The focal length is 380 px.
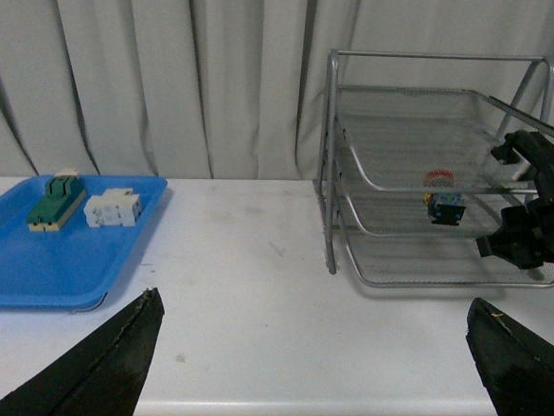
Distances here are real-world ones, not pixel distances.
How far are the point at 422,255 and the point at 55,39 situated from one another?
64.9 cm

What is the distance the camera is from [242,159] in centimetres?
71.2

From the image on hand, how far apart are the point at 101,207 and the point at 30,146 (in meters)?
0.25

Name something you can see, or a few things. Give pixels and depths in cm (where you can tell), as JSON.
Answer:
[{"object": "white table", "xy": [256, 296], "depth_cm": 46.6}, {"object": "blue plastic tray", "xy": [27, 276]}]

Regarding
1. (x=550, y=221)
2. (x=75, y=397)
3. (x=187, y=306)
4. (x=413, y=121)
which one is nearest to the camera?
(x=75, y=397)

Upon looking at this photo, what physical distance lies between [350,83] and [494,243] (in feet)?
1.19

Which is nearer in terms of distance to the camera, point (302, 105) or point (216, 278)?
point (216, 278)

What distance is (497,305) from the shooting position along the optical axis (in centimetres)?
46.1

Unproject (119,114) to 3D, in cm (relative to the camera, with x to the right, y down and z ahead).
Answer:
(-27.2, -16.2, 65.1)

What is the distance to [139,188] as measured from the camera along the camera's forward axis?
67.6cm

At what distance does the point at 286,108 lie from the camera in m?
0.65

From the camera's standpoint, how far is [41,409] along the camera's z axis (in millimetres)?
60

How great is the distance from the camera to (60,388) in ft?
0.21

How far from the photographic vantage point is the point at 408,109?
0.67 m

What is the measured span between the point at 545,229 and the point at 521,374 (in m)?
0.31

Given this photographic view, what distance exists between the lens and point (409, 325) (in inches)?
16.95

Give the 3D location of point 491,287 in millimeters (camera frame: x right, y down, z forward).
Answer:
(262, 97, 459)
